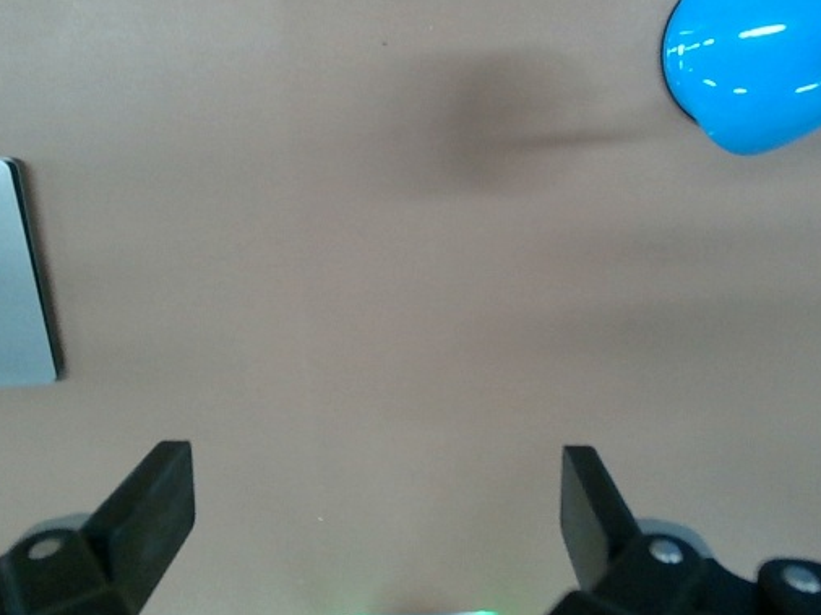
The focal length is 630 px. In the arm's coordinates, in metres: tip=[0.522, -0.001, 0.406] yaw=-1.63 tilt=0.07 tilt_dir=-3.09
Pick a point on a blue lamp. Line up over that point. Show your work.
Blue lamp: at (786, 23)
Spot straight below the gripper: (404, 213)
Error right in the picture ≈ 0.188 m
Error up in the picture ≈ 0.129 m
Picture right, in the arm's axes = (cos(yaw), sin(yaw)) = (cos(-1.63), sin(-1.63)) = (-0.059, -0.998)
Picture up, in the arm's axes = (-sin(yaw), cos(yaw)) = (0.998, -0.059)
Move = error right × picture right + error up × picture up = 0.188 × (-0.059, -0.998) + 0.129 × (0.998, -0.059) = (0.118, -0.195) m
Goal = tip + move = (0.522, -0.001) + (0.118, -0.195) = (0.640, -0.196) m
Length of the move = √(0.118² + (-0.195)²) = 0.228 m
Already lined up (within 0.02 m)? 0.228 ≥ 0.02, so no
